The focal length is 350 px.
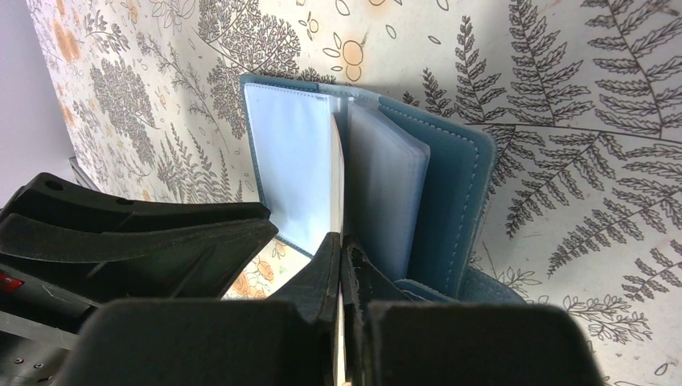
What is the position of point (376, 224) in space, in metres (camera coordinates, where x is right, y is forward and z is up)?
(0.012, 0.133, -0.011)

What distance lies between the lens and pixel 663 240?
9.7 cm

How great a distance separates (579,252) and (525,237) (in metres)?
0.02

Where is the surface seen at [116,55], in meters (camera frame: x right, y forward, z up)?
(-0.207, 0.312, 0.129)

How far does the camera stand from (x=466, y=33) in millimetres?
113

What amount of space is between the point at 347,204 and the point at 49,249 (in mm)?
128

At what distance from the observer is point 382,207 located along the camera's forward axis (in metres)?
0.13

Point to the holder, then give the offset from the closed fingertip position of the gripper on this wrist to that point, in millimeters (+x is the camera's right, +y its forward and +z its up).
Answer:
(451, 185), offset (35, -37, 22)

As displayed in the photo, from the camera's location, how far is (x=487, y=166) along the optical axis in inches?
4.08

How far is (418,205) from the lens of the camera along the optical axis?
113 millimetres

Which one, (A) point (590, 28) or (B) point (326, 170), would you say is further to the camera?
(B) point (326, 170)

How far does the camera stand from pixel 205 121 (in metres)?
0.25

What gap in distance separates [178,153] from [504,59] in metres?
0.27

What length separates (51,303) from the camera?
155mm

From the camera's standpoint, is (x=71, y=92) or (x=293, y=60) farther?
(x=71, y=92)

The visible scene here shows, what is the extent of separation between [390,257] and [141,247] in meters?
0.12

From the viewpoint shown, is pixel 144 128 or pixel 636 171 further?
pixel 144 128

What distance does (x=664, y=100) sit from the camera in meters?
0.09
